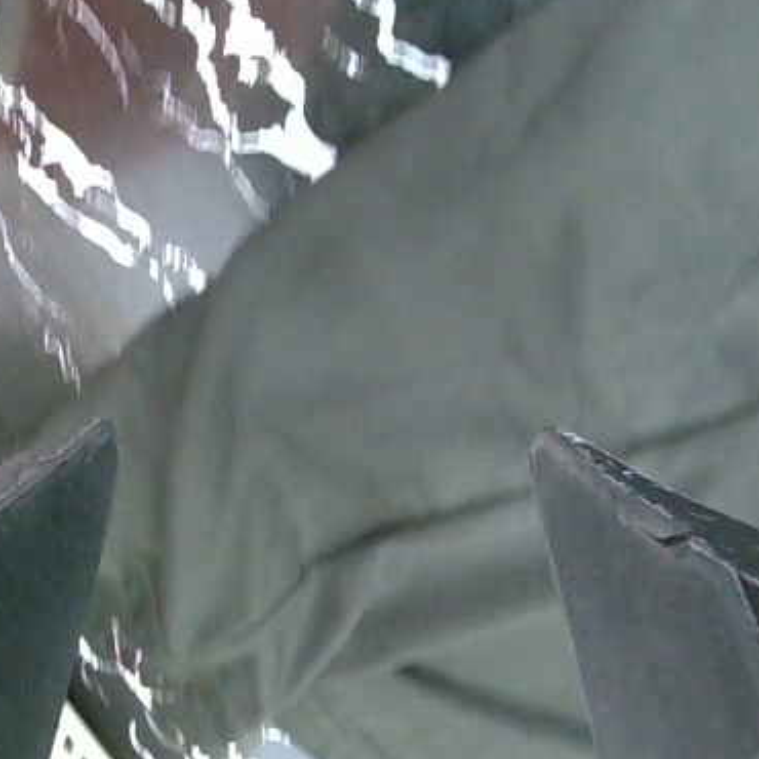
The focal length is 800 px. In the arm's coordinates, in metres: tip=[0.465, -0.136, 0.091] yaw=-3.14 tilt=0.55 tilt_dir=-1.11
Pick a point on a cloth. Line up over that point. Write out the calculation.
Cloth: pixel (680, 230)
Going straight down, the gripper lands at: (400, 311)
Error right in the image ≈ 0.067 m
Error up in the image ≈ 0.029 m
Image right, in the arm's axes = (cos(yaw), sin(yaw)) = (cos(-3.14), sin(-3.14)) = (-1.000, -0.002)
Image up, in the arm's axes = (-sin(yaw), cos(yaw)) = (0.002, -1.000)
Move = error right * image right + error up * image up = 0.067 * (-1.000, -0.002) + 0.029 * (0.002, -1.000) = (-0.067, -0.029) m
New position = tip + move = (0.465, -0.136) + (-0.067, -0.029) = (0.398, -0.165) m
Length of the move = sqrt((-0.067)^2 + (-0.029)^2) = 0.073 m
Already lined up (within 0.02 m)? 0.073 >= 0.02, so no
